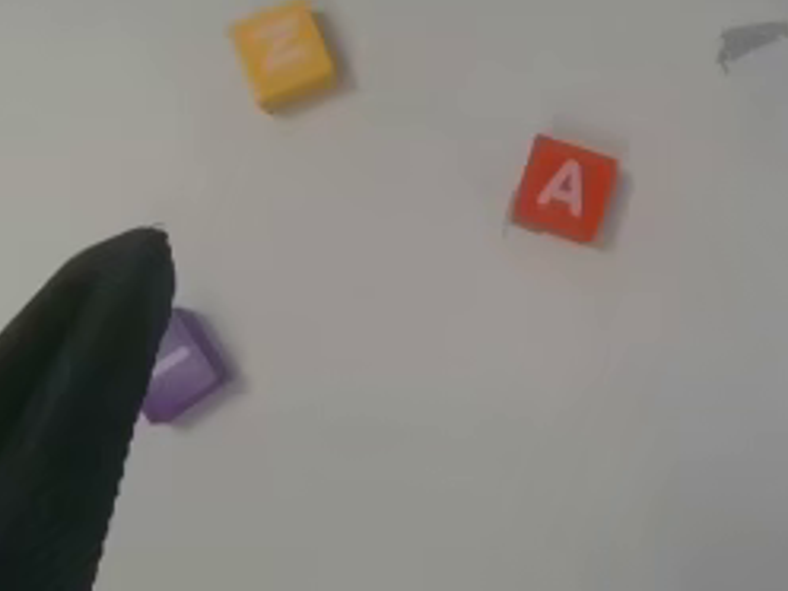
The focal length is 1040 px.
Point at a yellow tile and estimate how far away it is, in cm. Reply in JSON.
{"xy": [281, 49], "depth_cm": 35.4}
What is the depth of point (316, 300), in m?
0.364
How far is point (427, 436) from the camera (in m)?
0.360
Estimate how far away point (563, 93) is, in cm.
36.9
